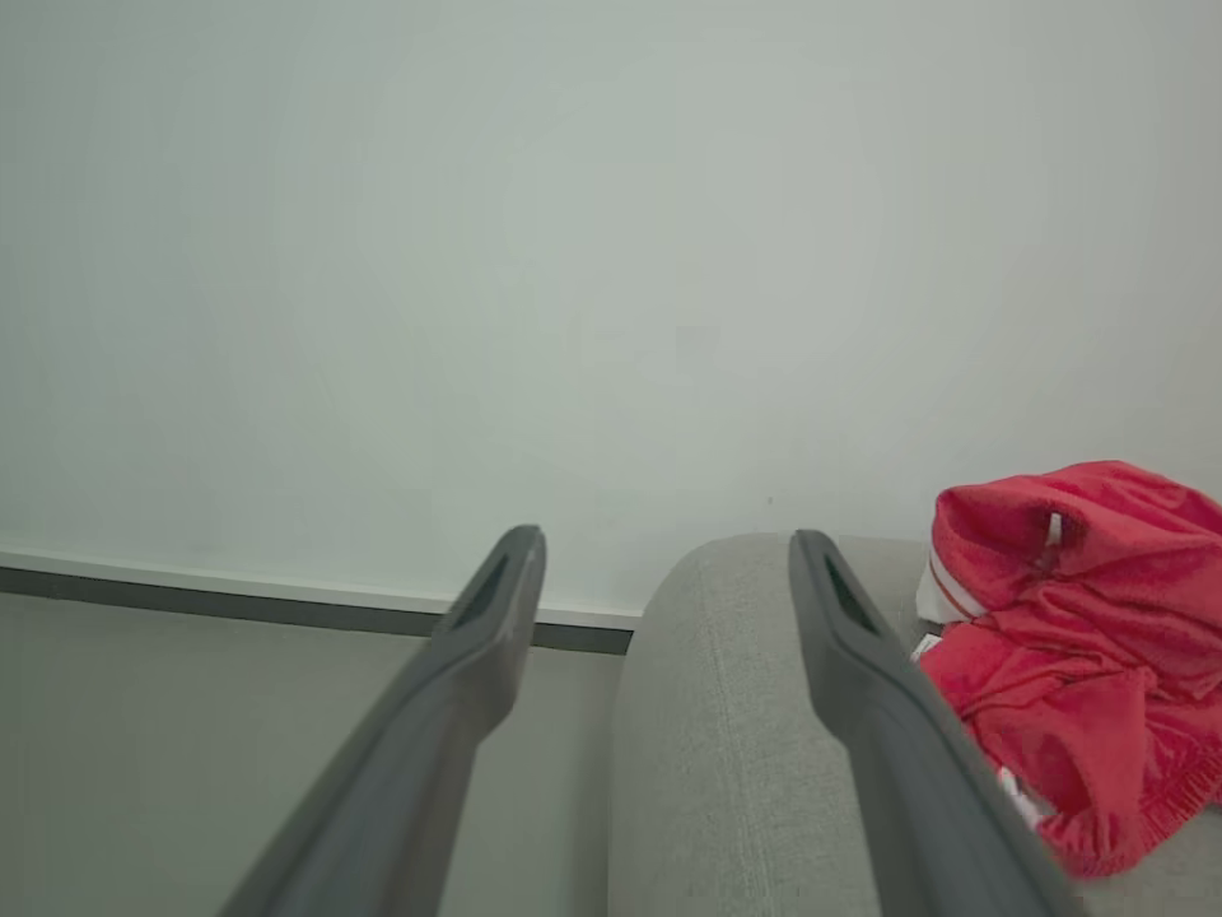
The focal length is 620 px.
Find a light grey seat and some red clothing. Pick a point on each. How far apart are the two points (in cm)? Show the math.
Light grey seat: at (735, 800), depth: about 30.0 cm
Red clothing: at (1119, 664), depth: about 27.6 cm
Offset in the image plane: about 18.7 cm
Depth offset = 30.0 - 27.6 = 2.4 cm
Total distance = sqrt(offset in the image plane^2 + depth offset^2) = sqrt(18.7^2 + 2.4^2) = 18.9 cm
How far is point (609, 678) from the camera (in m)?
0.815
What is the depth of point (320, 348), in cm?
65.3
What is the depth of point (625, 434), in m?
0.716
